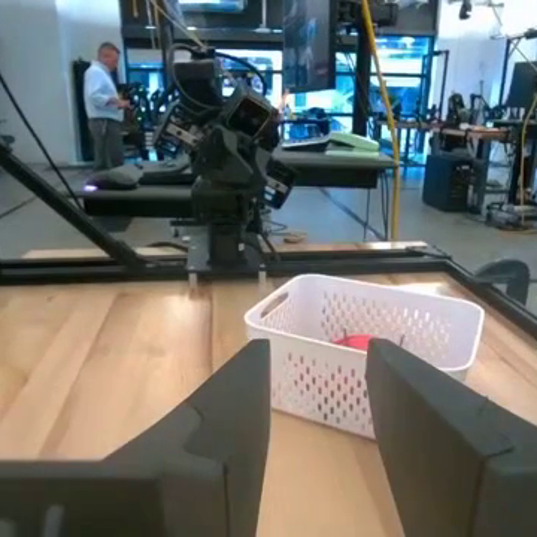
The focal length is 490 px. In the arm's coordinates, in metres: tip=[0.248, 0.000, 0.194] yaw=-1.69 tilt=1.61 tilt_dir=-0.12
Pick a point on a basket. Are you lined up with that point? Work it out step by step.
Basket: at (324, 308)
Spot straight below the gripper: below the image
Gap right in the image ≈ 0.036 m
Gap up in the image ≈ 0.399 m
Image right, in the arm's axes = (cos(yaw), sin(yaw)) = (cos(-1.69), sin(-1.69)) = (-0.119, -0.993)
Image up, in the arm's axes = (-sin(yaw), cos(yaw)) = (0.993, -0.119)
Move = gap right × image right + gap up × image up = 0.036 × (-0.119, -0.993) + 0.399 × (0.993, -0.119) = (0.392, -0.083) m
Goal = tip + move = (0.248, 0.000) + (0.392, -0.083) = (0.640, -0.083) m
Distance to move = √(0.392² + (-0.083)²) = 0.401 m
Lined up (within 0.02 m)? 0.401 ≥ 0.02, so no
